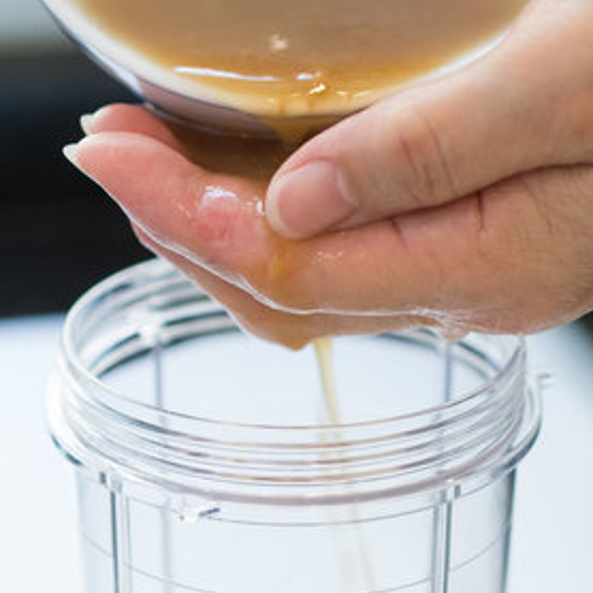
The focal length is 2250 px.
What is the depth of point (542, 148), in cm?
40.8
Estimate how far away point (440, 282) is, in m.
0.422
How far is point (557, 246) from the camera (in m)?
0.423
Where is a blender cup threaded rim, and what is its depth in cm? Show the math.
Pixel: (274, 449)
Edges: (52, 380), (530, 444)
Size in the image = sqrt((530 - 52)**2 + (444 - 380)**2) = 482 px
Real size ~ 9.5 cm
Depth = focal length * real size / size in the image = 2250 * 9.5 / 482 = 44.3 cm
